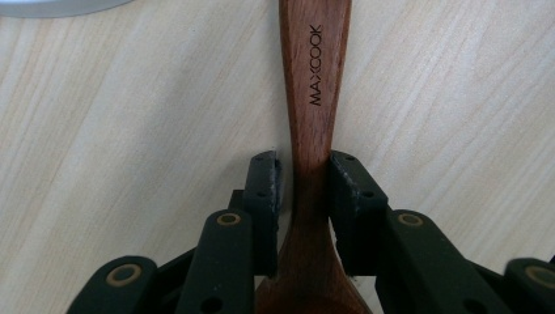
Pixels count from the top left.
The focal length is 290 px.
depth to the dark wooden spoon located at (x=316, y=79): 8.3 cm.
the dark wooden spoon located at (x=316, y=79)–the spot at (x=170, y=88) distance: 5.6 cm.
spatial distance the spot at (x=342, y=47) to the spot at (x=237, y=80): 4.1 cm.
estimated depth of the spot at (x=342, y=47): 8.2 cm.
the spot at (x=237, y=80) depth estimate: 10.5 cm.
